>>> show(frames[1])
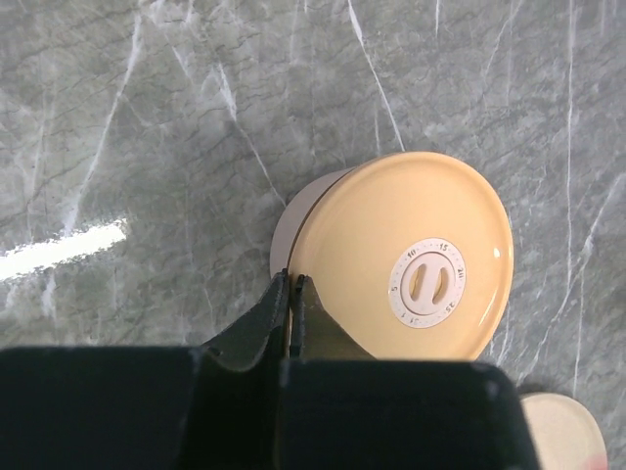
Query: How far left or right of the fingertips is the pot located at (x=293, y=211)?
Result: left: 0.5 centimeters
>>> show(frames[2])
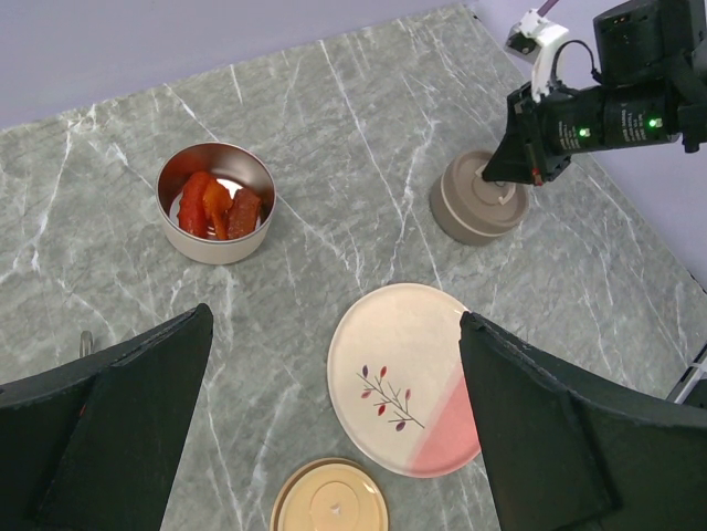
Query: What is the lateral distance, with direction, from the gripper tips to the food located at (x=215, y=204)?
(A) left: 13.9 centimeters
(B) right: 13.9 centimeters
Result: A
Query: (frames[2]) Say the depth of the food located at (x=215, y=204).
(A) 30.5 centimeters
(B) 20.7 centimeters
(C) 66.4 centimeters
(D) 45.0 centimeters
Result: D
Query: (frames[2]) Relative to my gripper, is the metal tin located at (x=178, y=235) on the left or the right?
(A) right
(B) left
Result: B
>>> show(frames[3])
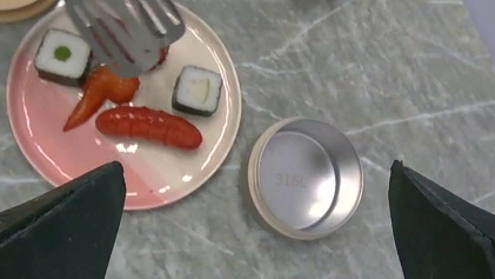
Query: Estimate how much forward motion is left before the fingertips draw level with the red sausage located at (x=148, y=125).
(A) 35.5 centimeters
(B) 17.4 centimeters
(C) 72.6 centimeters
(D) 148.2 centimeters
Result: B
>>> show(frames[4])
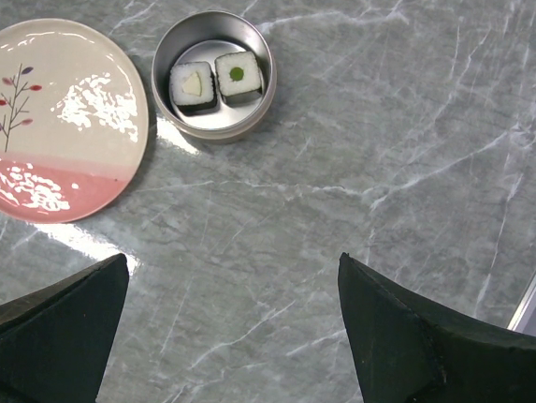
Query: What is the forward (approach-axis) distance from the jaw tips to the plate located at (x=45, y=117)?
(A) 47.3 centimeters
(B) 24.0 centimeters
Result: B
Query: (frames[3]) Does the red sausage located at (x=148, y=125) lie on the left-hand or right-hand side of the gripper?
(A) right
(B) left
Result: B
